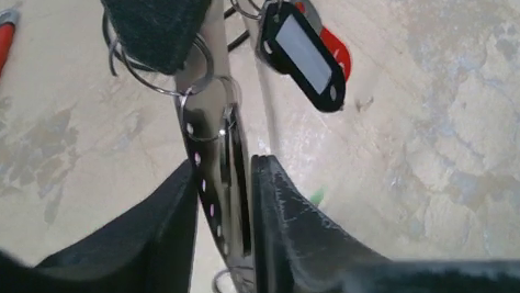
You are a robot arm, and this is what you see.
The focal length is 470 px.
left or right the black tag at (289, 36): Right
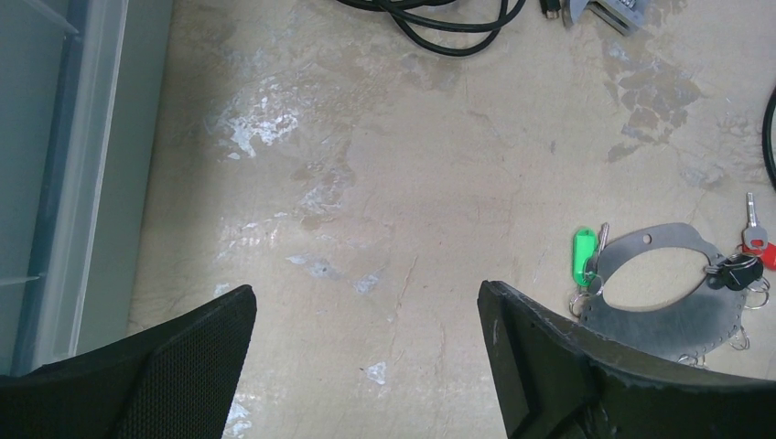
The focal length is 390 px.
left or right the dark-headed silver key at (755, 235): Right
